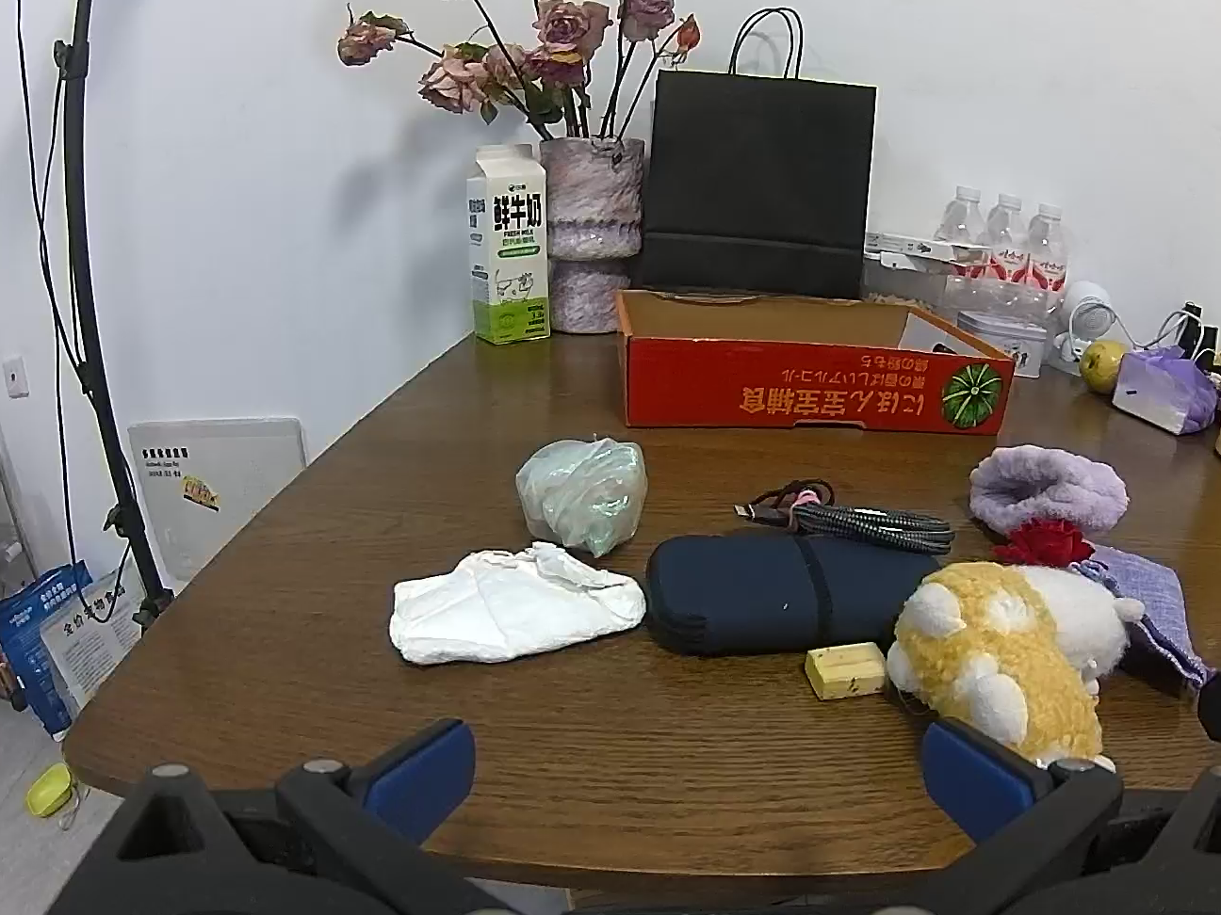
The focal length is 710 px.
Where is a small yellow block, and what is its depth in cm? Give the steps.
Pixel: (841, 672)
Opposite edges: (807, 676), (885, 666)
Span in the image = sqrt((885 - 807)^2 + (676 - 666)^2) = 79 px
True span ≈ 3.3 cm
Distance from the camera = focal length * true span / span in the image = 710 * 3.3 / 79 = 29.7 cm
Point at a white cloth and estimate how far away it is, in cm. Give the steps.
Pixel: (506, 604)
Opposite edges: (389, 626), (630, 578)
Span in the image = sqrt((630 - 389)^2 + (626 - 578)^2) = 246 px
True span ≈ 11.4 cm
Distance from the camera = focal length * true span / span in the image = 710 * 11.4 / 246 = 32.9 cm
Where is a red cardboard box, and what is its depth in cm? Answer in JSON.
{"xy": [705, 362], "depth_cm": 51.3}
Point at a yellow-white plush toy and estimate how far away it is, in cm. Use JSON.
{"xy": [1009, 651], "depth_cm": 23.0}
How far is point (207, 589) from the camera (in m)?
0.32
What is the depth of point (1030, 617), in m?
0.24
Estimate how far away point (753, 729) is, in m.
0.26
